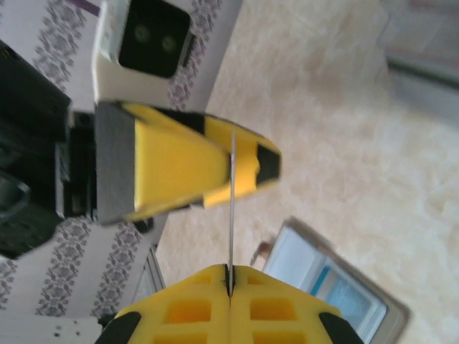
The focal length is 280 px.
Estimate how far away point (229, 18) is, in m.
0.713
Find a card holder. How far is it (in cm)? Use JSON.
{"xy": [301, 261], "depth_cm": 29.6}
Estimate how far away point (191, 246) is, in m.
0.574
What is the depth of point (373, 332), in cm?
21.9
